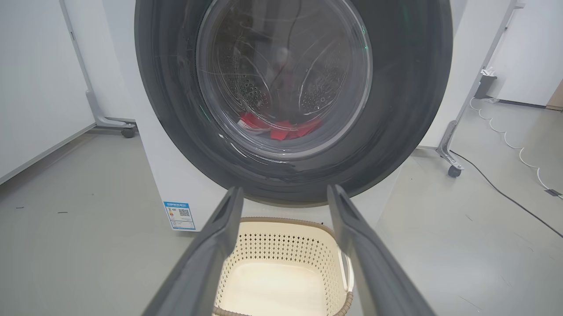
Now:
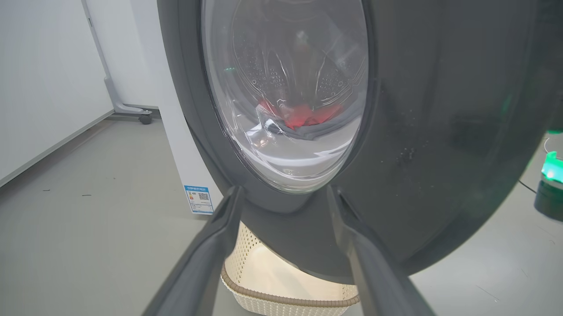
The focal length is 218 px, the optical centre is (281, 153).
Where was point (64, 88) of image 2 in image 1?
[44, 101]
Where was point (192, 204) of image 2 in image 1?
[172, 220]
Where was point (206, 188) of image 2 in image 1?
[186, 204]
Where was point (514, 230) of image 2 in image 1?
[491, 239]
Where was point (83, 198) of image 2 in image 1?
[58, 214]
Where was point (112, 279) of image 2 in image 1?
[86, 301]
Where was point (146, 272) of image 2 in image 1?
[122, 293]
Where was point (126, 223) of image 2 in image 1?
[103, 241]
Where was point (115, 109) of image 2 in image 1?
[97, 122]
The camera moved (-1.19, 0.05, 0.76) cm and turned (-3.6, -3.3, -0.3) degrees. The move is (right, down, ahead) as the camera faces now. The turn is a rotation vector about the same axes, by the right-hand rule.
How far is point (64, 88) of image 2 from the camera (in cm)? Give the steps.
In image 1: (44, 101)
Lens distortion: too large to triangulate
Estimated depth ≈ 66.9 cm
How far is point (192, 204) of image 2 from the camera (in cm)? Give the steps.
In image 1: (172, 220)
Lens distortion: small
Corrected for the turn = (172, 220) rotated by (3.6, 3.3, 0.3) degrees = (189, 203)
Shift in x = 189 - 192 = -3 px, too small to triangulate
Estimated depth ≈ 55.8 cm
